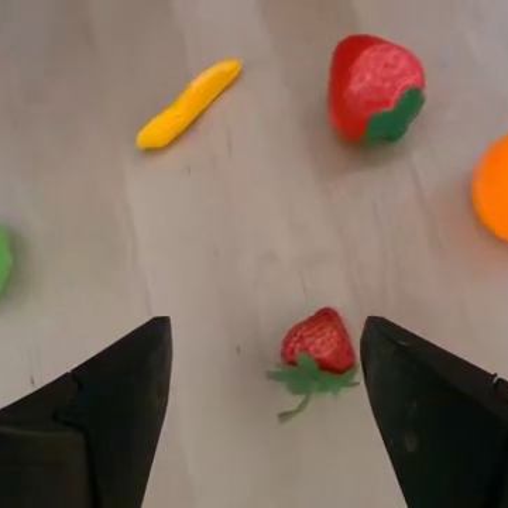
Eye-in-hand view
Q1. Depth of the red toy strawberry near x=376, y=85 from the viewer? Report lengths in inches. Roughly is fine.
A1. Somewhere near 7 inches.

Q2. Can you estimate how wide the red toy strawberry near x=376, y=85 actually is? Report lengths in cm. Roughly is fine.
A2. That'd be about 4 centimetres.

